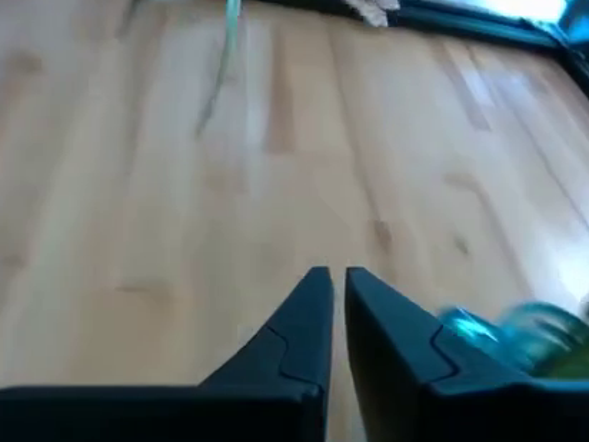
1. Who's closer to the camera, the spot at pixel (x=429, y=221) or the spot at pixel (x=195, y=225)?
the spot at pixel (x=195, y=225)
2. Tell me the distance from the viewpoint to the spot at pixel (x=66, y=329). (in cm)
25.5 cm
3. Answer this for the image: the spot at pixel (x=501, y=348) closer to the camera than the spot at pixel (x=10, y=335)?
yes
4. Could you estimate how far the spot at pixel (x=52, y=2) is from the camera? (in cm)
46.6 cm
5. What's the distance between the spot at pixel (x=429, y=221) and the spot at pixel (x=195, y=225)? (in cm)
18.5 cm
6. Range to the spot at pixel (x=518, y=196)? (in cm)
42.3 cm
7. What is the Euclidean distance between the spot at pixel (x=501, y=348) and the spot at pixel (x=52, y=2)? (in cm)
51.3 cm
